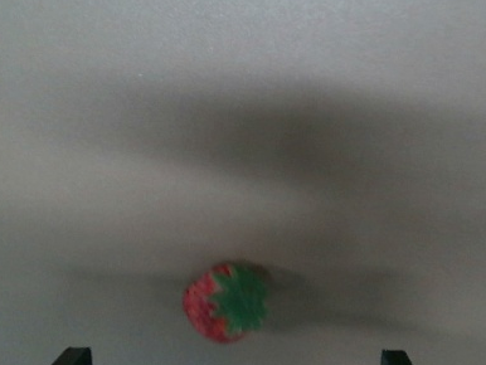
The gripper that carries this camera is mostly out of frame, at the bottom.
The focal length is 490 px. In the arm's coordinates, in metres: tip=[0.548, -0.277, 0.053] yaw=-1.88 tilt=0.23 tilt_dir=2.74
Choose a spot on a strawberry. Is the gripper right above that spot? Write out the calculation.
Strawberry: pixel (223, 302)
Going straight down, the gripper lands at: (245, 289)
Offset right in the image ≈ -0.010 m
Offset up in the image ≈ -0.003 m
Image right, in the arm's axes = (cos(yaw), sin(yaw)) = (cos(-1.88), sin(-1.88)) = (-0.304, -0.953)
Image up, in the arm's axes = (-sin(yaw), cos(yaw)) = (0.953, -0.304)
Move = offset right · image right + offset up · image up = -0.010 · (-0.304, -0.953) + (-0.003) · (0.953, -0.304) = (0.000, 0.010) m
Goal = tip + move = (0.548, -0.277) + (0.000, 0.010) = (0.548, -0.267) m
Distance to move = √(0.000² + 0.010²) = 0.010 m
Lined up (within 0.02 m)? 0.010 < 0.02, so yes
